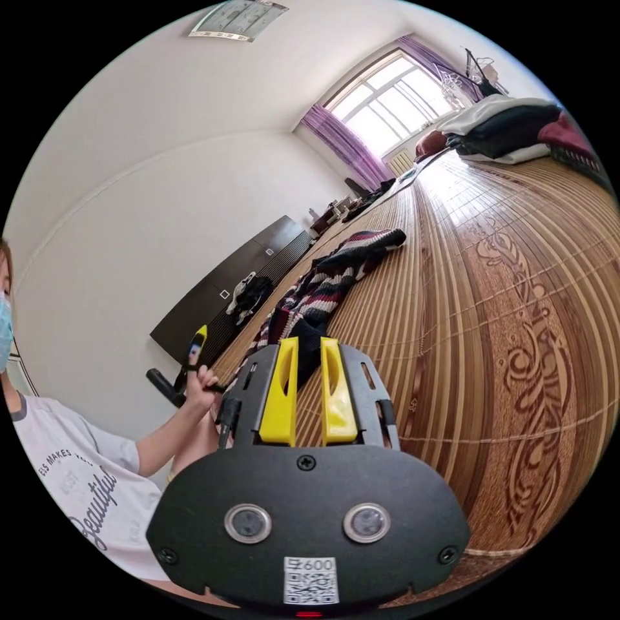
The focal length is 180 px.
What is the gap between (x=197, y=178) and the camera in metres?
1.769

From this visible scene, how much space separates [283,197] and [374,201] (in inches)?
78.56

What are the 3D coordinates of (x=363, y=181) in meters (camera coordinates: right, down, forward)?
(1.278, -3.287, 3.600)

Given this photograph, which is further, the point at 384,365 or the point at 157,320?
the point at 157,320

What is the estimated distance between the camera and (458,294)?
131mm

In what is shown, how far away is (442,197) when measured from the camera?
0.910 feet

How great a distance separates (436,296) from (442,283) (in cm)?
1.7

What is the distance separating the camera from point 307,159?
10.478ft

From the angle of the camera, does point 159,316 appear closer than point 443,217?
No

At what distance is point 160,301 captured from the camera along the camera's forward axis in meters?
1.388

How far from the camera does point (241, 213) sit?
207.7cm

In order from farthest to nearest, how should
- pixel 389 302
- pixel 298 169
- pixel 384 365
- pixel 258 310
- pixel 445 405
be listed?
pixel 298 169 > pixel 258 310 > pixel 389 302 > pixel 384 365 > pixel 445 405

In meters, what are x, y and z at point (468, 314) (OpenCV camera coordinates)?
(0.124, -0.002, 0.110)

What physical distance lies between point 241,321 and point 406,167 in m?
4.522

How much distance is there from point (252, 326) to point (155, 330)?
109.7cm

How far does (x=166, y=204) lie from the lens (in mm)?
1505

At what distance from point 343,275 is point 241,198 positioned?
2547 millimetres

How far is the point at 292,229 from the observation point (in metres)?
2.483

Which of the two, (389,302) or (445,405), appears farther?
(389,302)

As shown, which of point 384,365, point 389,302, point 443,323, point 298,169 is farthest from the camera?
point 298,169

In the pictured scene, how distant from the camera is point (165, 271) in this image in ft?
4.777

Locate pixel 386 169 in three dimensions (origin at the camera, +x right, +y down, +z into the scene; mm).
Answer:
(1727, -3356, 3114)

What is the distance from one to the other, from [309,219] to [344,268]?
280.2cm
